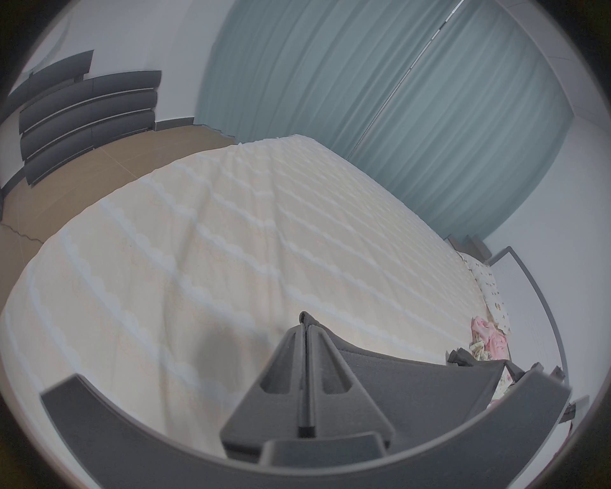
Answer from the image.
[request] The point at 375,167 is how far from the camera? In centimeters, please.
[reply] 122.4 centimeters.
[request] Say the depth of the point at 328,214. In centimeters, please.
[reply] 40.3 centimeters.
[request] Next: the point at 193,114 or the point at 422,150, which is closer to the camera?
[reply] The point at 422,150.
